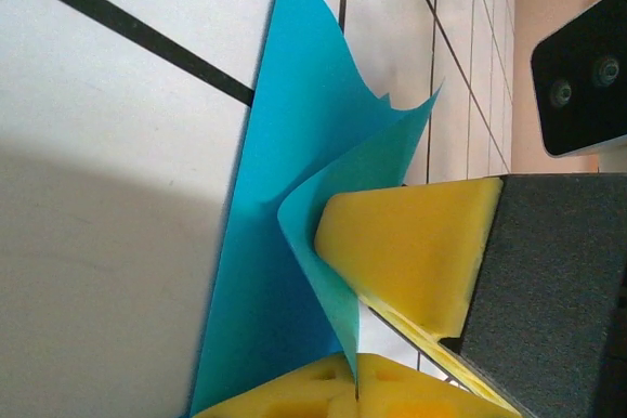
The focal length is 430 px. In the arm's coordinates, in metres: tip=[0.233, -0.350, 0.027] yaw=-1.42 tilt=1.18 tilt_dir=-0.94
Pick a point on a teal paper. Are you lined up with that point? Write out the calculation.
Teal paper: pixel (314, 110)
Where the gripper would land if lowered vertically: (351, 375)
Error right in the image: about 0.014 m, ignoring height (the point only appears left of the landing spot because of the viewpoint)
Error up in the image: about 0.062 m
Image right, in the arm's axes = (cos(yaw), sin(yaw)) = (cos(-1.42), sin(-1.42)) = (0.150, -0.989)
Image up, in the arm's axes = (-sin(yaw), cos(yaw)) = (0.989, 0.150)
Move = error right * image right + error up * image up = 0.014 * (0.150, -0.989) + 0.062 * (0.989, 0.150) = (0.063, -0.005) m
New position = tip + move = (0.233, -0.350) + (0.063, -0.005) = (0.296, -0.355) m
Distance to move = sqrt(0.063^2 + (-0.005)^2) = 0.063 m
Lined up (within 0.02 m)? 0.063 >= 0.02, so no
